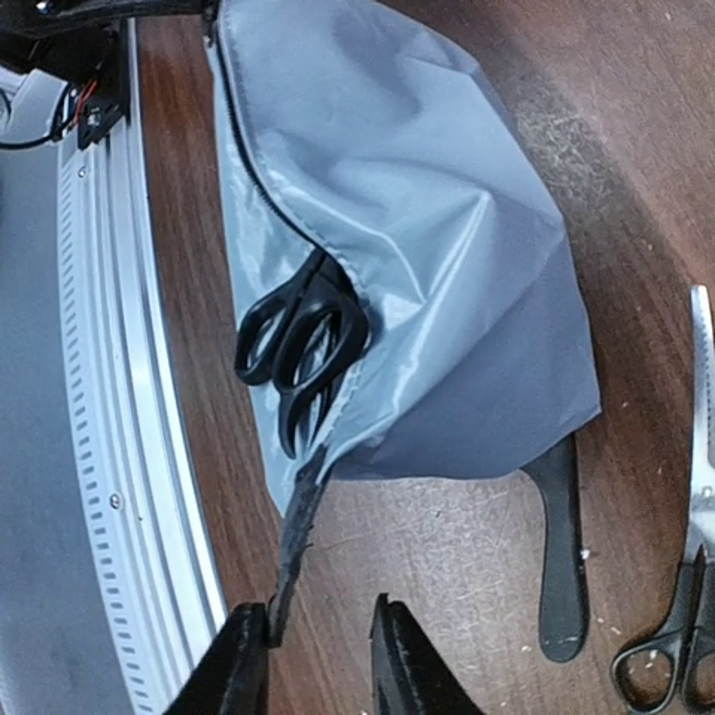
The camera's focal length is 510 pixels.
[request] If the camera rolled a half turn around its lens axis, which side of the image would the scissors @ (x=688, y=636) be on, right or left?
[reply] left
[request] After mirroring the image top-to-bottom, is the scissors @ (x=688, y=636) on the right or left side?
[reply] right
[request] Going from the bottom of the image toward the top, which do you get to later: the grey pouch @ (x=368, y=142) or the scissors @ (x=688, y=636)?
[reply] the grey pouch
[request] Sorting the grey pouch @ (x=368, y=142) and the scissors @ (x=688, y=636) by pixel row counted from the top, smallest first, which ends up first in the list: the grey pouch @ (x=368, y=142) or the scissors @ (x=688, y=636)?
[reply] the grey pouch
